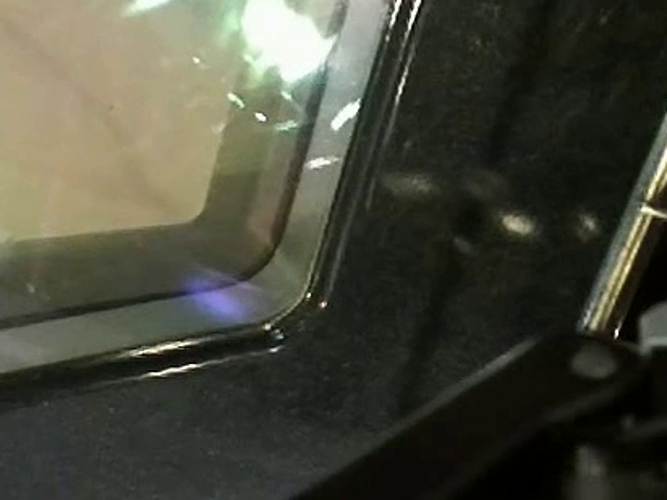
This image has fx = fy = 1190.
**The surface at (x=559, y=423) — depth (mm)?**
Close to 110 mm.

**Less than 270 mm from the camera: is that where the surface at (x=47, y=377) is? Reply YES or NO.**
NO.

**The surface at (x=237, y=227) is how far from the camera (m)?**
The camera is 0.465 m from the surface at (x=237, y=227).

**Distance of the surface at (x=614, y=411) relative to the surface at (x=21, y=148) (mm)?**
321 mm or so.

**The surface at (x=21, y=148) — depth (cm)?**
Looks like 40.5 cm.

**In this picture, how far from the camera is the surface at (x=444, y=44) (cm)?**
I'd say 40.2 cm.

